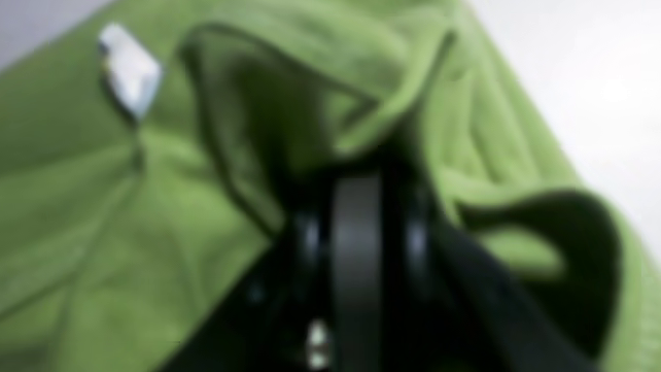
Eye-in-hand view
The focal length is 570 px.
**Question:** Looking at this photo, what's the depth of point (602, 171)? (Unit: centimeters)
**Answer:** 11.7 cm

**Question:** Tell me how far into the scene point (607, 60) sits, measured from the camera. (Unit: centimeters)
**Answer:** 12.0 cm

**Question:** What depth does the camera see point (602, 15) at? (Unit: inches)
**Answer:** 4.8 in

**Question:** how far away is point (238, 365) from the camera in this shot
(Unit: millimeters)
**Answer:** 70 mm

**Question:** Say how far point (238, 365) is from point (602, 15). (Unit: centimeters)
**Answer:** 10.6 cm

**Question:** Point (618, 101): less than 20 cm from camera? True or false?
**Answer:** true

